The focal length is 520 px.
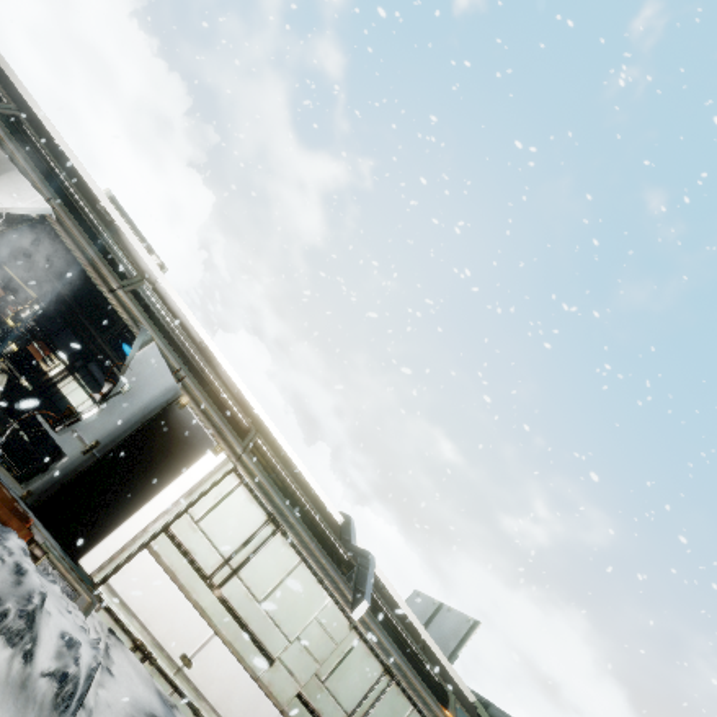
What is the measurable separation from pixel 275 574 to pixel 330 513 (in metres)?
3.83

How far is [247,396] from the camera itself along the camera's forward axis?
12116mm

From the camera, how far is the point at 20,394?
46.3 feet

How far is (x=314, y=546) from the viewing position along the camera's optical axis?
9881mm

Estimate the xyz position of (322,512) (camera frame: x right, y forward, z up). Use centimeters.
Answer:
(-92, 1221, -355)

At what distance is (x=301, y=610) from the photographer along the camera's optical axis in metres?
9.02

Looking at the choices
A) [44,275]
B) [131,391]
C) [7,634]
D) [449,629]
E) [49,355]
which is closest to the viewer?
[7,634]

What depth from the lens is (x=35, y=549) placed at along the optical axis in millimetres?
5776

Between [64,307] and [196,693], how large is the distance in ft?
35.0

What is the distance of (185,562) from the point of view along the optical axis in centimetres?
814

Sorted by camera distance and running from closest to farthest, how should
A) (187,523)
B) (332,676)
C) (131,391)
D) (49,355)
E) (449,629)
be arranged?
1. (131,391)
2. (187,523)
3. (332,676)
4. (49,355)
5. (449,629)

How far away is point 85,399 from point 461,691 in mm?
13031

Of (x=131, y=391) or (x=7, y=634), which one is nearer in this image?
(x=7, y=634)

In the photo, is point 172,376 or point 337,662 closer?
point 172,376

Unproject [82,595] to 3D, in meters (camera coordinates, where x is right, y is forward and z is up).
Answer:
(-3.75, 6.78, -3.19)

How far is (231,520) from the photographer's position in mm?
8565

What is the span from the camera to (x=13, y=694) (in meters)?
4.06

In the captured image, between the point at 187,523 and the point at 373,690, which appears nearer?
the point at 187,523

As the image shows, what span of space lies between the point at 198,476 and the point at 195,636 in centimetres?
244

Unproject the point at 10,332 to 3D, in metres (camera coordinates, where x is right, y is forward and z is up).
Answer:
(-9.48, 13.26, 0.71)

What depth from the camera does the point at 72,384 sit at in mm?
14855

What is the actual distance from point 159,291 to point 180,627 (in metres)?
6.49

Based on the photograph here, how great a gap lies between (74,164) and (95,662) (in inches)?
390
